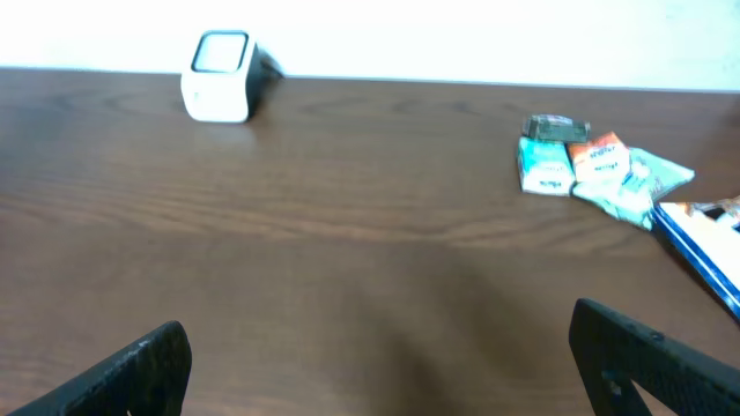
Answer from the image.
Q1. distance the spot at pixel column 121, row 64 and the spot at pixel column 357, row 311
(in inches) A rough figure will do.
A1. 24 in

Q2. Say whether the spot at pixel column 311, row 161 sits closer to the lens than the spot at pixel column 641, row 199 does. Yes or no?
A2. no

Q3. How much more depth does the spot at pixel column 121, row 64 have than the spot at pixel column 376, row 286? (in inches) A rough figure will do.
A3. 12 in

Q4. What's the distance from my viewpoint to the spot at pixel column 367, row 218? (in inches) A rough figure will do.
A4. 16 in

